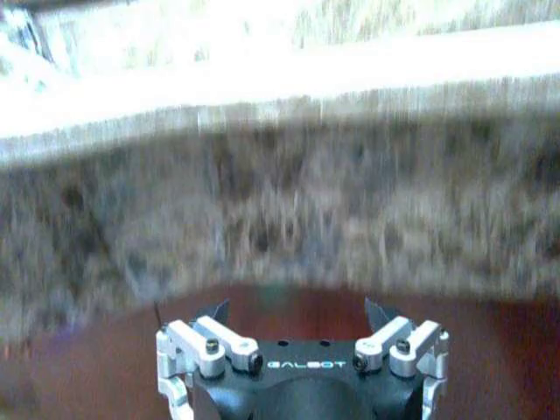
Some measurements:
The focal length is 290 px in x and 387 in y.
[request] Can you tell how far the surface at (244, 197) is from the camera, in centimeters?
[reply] 38.7
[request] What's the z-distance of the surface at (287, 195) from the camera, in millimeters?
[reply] 377
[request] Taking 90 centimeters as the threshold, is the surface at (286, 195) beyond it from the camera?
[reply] No
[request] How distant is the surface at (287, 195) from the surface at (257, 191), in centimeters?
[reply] 4.0
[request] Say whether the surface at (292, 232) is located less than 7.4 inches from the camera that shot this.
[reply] No
